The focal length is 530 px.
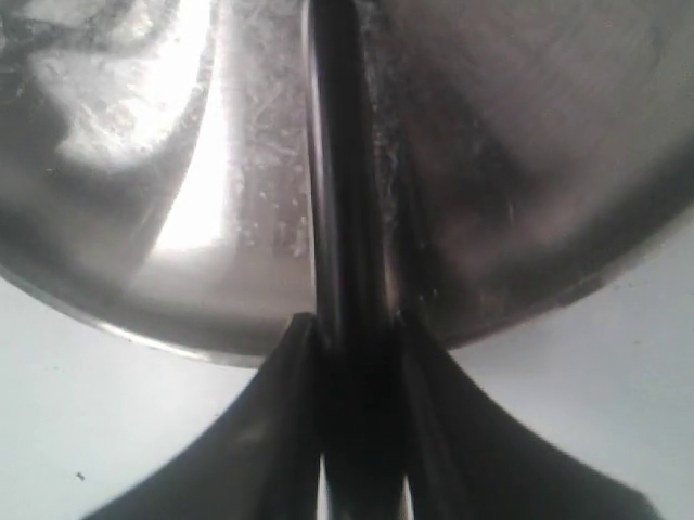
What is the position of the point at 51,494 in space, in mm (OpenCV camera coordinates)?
(-101, 89, 185)

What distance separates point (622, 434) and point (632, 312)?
34 millimetres

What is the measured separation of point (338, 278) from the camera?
0.332 feet

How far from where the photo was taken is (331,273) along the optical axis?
0.102 meters

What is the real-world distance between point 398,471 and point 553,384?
6.2 cm

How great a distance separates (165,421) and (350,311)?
0.100 metres

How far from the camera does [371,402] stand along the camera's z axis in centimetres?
10.1

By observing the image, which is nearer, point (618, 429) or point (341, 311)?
point (341, 311)

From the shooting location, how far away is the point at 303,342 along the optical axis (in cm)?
9.7

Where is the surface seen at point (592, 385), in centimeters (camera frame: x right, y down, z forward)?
(6.5, 3.9, 14.2)

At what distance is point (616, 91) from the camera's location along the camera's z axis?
5.03 inches

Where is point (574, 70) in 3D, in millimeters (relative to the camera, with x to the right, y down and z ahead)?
(54, -39, 128)

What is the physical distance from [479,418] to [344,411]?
0.117ft

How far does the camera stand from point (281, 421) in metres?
0.073

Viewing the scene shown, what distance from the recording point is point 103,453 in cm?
17.7

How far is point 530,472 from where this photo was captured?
61mm

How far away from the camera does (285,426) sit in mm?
72

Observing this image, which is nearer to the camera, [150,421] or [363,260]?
[363,260]

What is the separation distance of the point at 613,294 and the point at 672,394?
31mm

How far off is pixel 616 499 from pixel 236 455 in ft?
0.140

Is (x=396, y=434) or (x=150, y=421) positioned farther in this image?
(x=150, y=421)
